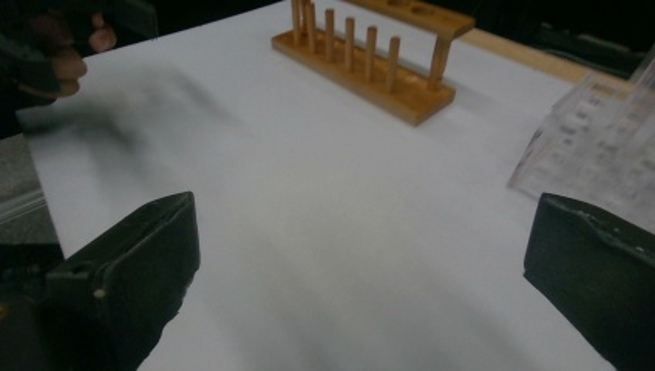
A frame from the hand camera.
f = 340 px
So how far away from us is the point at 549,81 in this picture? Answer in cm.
Approximately 38.9 cm

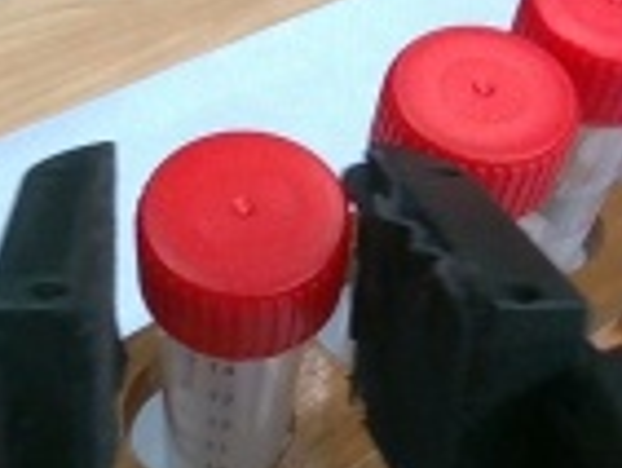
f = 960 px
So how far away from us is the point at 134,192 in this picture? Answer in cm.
Approximately 27.1 cm

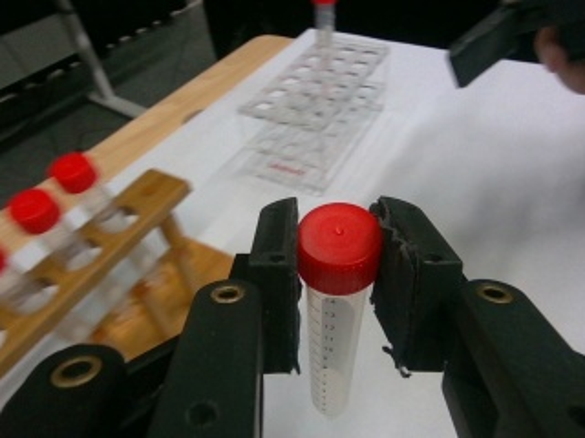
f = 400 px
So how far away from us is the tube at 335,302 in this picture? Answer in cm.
Approximately 9.2 cm

